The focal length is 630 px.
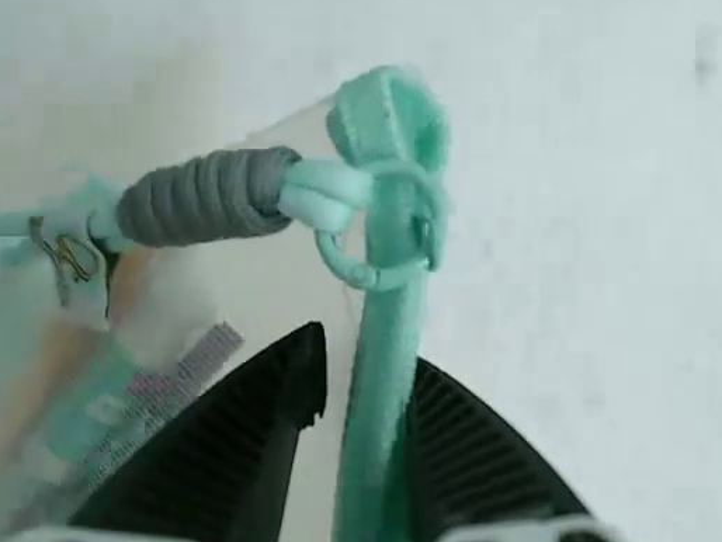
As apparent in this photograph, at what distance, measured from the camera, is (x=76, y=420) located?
9.98 inches

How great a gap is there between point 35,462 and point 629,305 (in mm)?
248

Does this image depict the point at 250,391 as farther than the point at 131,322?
No

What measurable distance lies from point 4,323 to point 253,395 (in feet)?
0.615

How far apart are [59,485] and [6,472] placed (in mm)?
22

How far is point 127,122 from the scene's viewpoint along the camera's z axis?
26.0cm

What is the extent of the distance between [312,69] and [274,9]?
0.030m

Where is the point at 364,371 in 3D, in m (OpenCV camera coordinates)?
(0.001, 0.019, 0.118)

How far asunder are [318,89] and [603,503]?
208mm

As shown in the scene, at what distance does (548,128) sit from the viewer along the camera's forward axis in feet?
0.871

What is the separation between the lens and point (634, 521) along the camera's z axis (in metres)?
0.262

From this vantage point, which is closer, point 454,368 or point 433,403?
point 433,403

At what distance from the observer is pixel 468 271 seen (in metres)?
0.262

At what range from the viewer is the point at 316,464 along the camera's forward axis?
0.257 metres

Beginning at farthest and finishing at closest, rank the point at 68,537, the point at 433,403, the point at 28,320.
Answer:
1. the point at 28,320
2. the point at 433,403
3. the point at 68,537

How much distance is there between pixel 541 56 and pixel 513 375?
5.31 inches

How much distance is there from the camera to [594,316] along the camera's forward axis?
263 millimetres

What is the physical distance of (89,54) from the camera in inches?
10.29

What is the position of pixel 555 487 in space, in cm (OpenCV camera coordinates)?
(2.7, 3.0, 8.9)

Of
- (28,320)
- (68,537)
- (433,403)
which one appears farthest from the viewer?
(28,320)

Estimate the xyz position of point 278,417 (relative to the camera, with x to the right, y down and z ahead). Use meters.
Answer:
(-0.014, 0.025, 0.108)

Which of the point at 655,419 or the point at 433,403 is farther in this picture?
the point at 655,419

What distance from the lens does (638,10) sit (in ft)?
0.884
